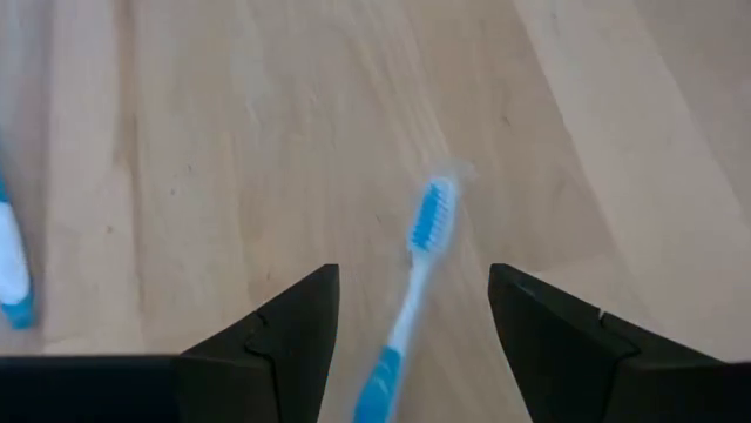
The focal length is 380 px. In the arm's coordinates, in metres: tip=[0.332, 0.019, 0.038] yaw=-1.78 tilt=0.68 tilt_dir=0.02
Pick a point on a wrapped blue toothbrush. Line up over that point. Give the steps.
Wrapped blue toothbrush: pixel (410, 297)
Where the gripper would land: (422, 290)
Gap right in the picture ≈ -0.004 m
Gap up in the picture ≈ -0.003 m
Picture right, in the arm's axes = (cos(yaw), sin(yaw)) = (cos(-1.78), sin(-1.78)) = (-0.208, -0.978)
Picture up, in the arm's axes = (-sin(yaw), cos(yaw)) = (0.978, -0.208)
Move = gap right * picture right + gap up * picture up = -0.004 * (-0.208, -0.978) + (-0.003) * (0.978, -0.208) = (-0.002, 0.005) m
Target = tip + move = (0.332, 0.019) + (-0.002, 0.005) = (0.330, 0.024) m
Length of the move = sqrt((-0.002)^2 + 0.005^2) = 0.005 m
Already lined up (within 0.02 m)? 0.005 < 0.02, so yes
